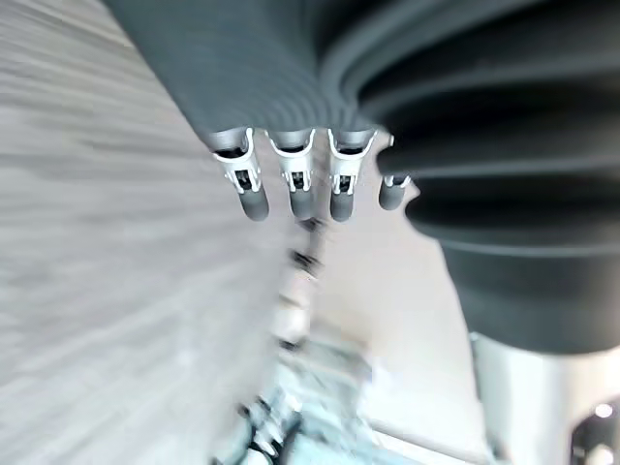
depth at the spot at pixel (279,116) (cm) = 8.8
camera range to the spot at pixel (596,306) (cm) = 7.5
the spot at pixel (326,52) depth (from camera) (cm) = 6.2
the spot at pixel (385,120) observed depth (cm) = 7.4
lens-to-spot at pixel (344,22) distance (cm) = 5.7
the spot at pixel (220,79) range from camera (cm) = 7.9
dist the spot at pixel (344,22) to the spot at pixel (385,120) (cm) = 2.4
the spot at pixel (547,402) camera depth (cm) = 9.6
